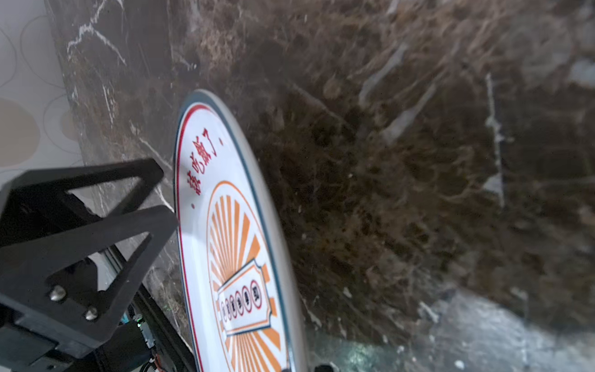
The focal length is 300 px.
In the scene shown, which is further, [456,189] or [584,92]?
[456,189]

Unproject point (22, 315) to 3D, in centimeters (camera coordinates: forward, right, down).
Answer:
(14.2, -12.8, 5.7)

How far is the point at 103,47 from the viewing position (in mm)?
315

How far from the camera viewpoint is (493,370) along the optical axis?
0.10 m

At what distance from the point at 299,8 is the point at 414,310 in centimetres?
12.1

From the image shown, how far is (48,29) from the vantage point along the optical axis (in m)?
0.52

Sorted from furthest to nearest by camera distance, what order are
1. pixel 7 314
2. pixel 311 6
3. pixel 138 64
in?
pixel 138 64
pixel 7 314
pixel 311 6

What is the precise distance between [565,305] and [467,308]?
0.03m

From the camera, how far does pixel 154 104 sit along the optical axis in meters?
0.26

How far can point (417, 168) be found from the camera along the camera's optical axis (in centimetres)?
10.3

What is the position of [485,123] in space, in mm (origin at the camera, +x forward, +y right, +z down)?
(86, 53, -16)

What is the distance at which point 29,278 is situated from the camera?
13.8cm

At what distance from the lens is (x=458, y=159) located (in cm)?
9.3

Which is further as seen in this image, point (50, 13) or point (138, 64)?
point (50, 13)

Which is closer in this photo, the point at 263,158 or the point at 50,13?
the point at 263,158

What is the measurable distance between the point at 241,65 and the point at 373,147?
3.39 inches

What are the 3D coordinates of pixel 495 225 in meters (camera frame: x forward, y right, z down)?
(0.088, 0.059, 0.011)

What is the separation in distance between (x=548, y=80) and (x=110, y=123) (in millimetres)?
399

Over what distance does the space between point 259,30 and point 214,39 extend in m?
0.04

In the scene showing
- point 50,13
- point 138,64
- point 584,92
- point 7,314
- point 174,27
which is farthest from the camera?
point 50,13

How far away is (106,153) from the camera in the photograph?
1.354 ft

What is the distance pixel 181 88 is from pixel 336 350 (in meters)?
0.18

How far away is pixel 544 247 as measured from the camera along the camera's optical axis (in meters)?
0.08
